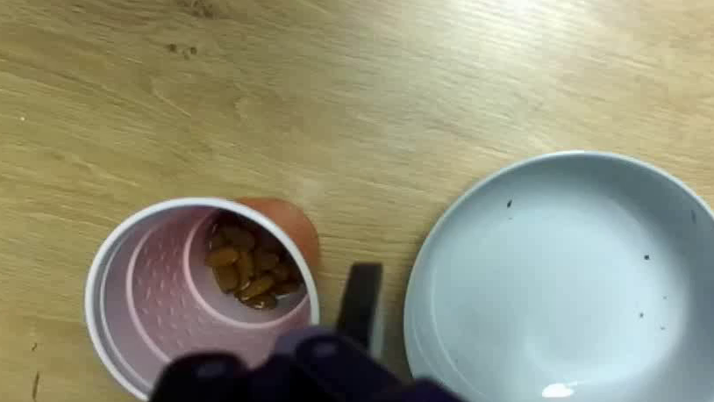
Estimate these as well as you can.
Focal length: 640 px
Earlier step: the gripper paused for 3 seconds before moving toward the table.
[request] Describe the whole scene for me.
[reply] A pinkish cup with a white rim and a pale, round dish sit on a wooden surface. The cup holds small brown pieces that look like nuts or beans, and there are a few dark specks in the dish. Dark, blurry parts of a gripper show at the bottom edge.
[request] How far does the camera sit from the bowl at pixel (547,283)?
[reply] I'd estimate 37.8 centimeters.
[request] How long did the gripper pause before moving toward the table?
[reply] 3 seconds
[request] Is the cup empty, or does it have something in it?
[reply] The cup has some small brown pieces in it.
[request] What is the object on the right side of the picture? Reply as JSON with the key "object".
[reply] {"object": "bowl"}
